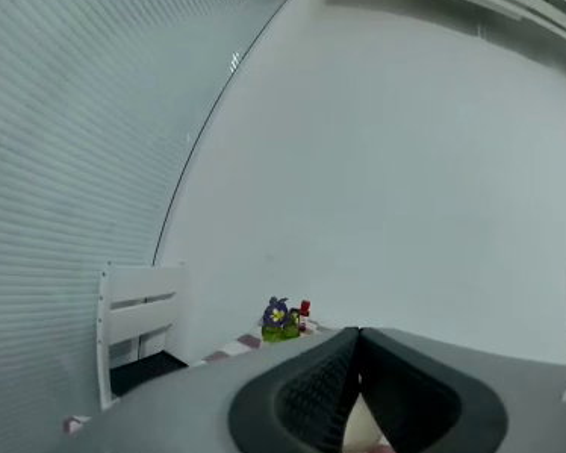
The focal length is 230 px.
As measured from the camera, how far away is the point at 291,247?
95.0 centimetres

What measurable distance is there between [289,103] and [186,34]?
1.886 ft

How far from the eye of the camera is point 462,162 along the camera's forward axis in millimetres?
771

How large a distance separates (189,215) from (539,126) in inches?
68.70

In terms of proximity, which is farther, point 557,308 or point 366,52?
point 366,52

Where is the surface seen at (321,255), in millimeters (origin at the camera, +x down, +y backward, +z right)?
(116, -909, 150)

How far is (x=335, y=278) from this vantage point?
880 mm

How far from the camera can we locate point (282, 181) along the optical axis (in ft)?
3.29

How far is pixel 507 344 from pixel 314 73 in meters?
1.61

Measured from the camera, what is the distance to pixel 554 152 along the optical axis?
599 mm

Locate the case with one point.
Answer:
(356, 429)

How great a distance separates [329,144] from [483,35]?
1.31 meters

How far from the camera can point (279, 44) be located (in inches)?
38.28

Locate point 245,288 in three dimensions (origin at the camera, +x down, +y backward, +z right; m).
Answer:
(0.260, -0.986, -0.162)

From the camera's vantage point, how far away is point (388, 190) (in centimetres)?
86.0

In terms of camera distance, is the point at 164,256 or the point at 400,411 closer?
the point at 400,411

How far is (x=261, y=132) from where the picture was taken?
3.510 ft

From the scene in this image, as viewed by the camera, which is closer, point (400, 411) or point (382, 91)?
point (400, 411)
